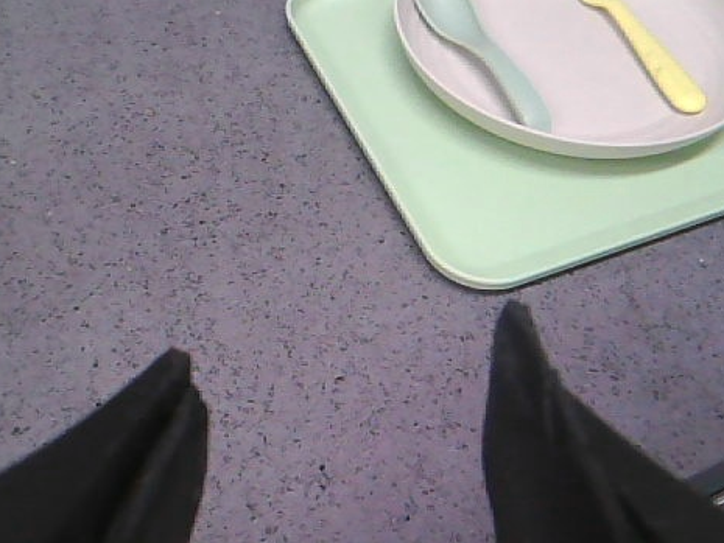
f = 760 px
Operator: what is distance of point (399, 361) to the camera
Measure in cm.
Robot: 35.3 centimetres
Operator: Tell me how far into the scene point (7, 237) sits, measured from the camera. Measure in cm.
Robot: 38.4 centimetres
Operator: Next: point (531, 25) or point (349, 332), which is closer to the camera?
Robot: Point (349, 332)
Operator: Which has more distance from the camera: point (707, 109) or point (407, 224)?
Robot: Point (707, 109)
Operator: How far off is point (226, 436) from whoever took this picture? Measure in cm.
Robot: 32.8 centimetres
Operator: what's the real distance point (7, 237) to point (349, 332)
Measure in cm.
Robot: 17.9 centimetres
